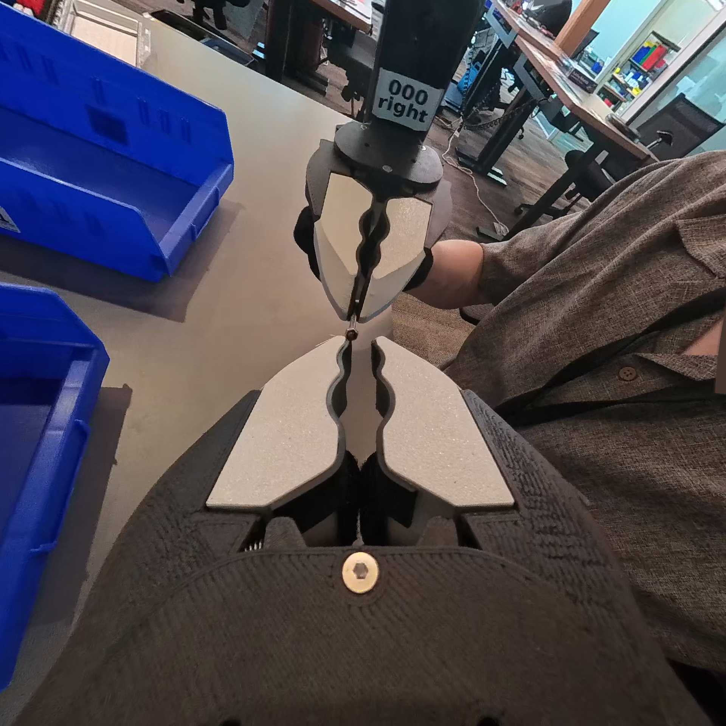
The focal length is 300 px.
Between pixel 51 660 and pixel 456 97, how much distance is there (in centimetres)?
494.4

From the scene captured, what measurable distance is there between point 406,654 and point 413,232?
0.565 ft

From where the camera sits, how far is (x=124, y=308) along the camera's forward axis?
307 millimetres

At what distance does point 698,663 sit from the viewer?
193 mm

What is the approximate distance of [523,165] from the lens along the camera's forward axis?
11.659ft

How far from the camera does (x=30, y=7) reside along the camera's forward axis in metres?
0.43

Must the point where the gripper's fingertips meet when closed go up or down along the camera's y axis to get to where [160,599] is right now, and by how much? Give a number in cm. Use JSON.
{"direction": "down", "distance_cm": 4.8}

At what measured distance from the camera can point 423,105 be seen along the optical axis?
188 millimetres

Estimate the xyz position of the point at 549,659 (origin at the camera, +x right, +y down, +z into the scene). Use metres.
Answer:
(0.025, 0.040, 0.041)

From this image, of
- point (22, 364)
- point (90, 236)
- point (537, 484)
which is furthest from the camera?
point (90, 236)

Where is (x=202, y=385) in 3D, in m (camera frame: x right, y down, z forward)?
(-0.158, 0.022, 0.299)

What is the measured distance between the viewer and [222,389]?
12.02 inches

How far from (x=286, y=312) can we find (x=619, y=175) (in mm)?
3143

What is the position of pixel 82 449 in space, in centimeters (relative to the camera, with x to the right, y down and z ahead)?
(-20.2, 6.2, 22.0)

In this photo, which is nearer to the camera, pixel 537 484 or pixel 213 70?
pixel 537 484

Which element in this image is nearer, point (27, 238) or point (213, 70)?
point (27, 238)

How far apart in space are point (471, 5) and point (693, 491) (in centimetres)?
30.4

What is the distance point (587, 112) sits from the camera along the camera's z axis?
1.60m

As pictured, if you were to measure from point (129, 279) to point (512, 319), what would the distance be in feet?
1.41

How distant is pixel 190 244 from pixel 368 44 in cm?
218.2

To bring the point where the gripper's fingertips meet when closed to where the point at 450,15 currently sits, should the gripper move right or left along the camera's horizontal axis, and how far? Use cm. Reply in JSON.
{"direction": "right", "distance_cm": 4.2}

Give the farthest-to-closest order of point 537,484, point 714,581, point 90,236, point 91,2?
point 91,2 > point 90,236 > point 714,581 > point 537,484

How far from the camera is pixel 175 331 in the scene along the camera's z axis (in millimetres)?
315

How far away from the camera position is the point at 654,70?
3.54 meters

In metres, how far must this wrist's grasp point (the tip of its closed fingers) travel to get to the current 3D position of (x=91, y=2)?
0.87

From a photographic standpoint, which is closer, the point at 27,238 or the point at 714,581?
the point at 714,581

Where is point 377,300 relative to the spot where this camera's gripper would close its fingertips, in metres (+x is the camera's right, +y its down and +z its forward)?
(0.008, -0.021, 0.007)
